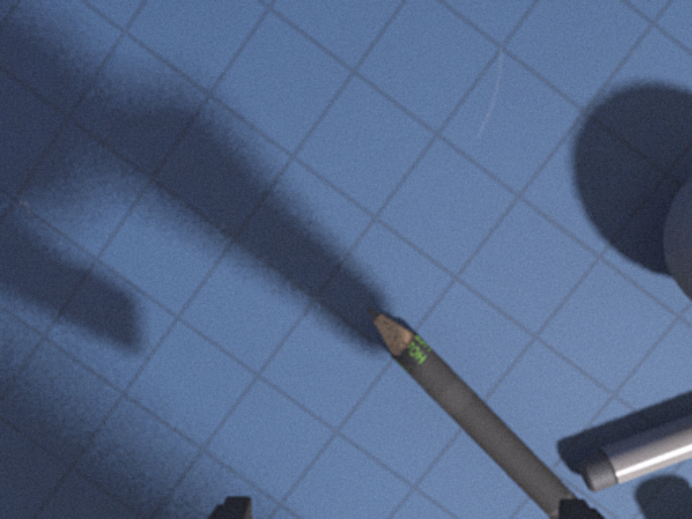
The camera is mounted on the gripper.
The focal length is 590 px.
Relative to the camera, pixel column 291, row 249 sits at a depth of 211 mm.
The direct distance between pixel column 291, row 249 and the marker at column 473, row 415 works out to 86 mm.
The scene depth at the marker at column 473, row 415 is 204 mm.
Pixel column 327, row 407 is at a depth of 218 mm.
